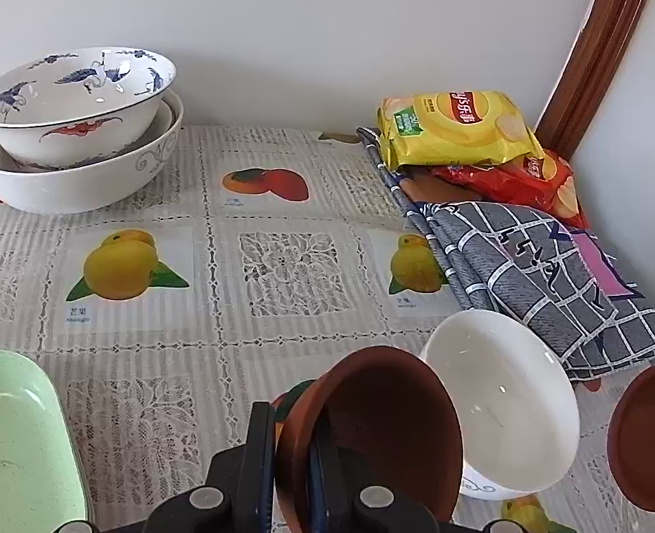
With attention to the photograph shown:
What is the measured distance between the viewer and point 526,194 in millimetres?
466

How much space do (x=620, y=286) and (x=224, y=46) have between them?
0.522 m

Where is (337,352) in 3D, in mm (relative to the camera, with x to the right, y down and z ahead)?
(7, 59, 290)

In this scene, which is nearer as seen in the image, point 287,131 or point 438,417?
point 438,417

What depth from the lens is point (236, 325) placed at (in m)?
0.282

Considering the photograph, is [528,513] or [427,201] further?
[427,201]

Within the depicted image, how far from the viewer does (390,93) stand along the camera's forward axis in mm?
526

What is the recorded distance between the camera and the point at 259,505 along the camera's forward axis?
2.75 inches

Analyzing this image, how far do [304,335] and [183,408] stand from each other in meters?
0.100

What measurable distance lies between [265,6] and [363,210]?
0.253 meters

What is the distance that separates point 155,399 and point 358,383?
0.156 meters

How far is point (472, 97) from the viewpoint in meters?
0.451

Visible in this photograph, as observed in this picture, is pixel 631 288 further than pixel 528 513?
Yes

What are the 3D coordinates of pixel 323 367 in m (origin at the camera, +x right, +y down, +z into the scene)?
(-0.002, 0.067, 0.278)

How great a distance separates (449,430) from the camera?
0.126m

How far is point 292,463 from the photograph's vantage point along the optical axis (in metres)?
0.095

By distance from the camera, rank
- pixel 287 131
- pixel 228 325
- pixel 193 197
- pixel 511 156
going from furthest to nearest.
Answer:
pixel 287 131
pixel 511 156
pixel 193 197
pixel 228 325

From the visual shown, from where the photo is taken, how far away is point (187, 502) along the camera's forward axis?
0.222 ft

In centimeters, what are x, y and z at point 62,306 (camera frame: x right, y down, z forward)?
(-18.2, 2.4, 25.0)

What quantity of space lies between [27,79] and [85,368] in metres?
0.298

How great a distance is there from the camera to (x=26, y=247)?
0.276 meters

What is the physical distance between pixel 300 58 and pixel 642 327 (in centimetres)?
48.8

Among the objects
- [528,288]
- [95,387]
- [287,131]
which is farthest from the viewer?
[287,131]
